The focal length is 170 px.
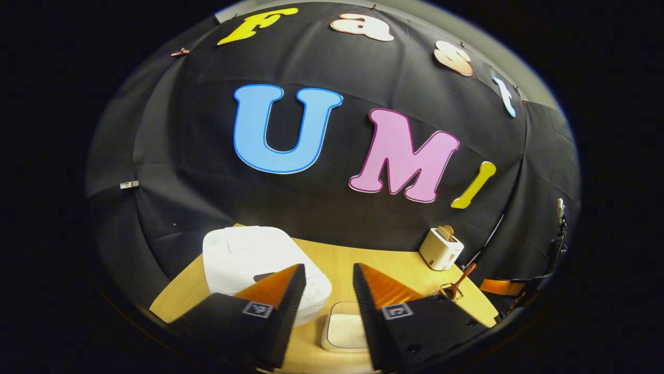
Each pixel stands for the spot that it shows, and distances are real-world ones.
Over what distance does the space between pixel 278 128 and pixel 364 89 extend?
0.279 m

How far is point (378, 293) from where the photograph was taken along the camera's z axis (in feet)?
0.279

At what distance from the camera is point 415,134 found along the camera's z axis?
1.449 ft

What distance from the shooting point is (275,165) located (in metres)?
0.483

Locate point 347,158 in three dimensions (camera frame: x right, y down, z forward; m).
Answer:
(0.047, -0.109, 0.484)

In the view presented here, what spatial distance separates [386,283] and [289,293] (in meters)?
0.068

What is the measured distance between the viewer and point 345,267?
1.882 ft

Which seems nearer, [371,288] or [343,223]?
[371,288]

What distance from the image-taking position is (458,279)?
0.509m

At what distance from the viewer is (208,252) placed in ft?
0.902

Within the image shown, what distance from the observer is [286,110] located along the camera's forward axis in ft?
1.338

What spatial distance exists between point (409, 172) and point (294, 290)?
1.697ft

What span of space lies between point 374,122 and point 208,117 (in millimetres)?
542

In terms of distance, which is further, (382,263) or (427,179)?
(382,263)

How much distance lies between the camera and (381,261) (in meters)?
0.645

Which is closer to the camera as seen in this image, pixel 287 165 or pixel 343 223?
pixel 287 165

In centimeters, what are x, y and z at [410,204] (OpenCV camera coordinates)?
(29.2, 5.7, 56.9)
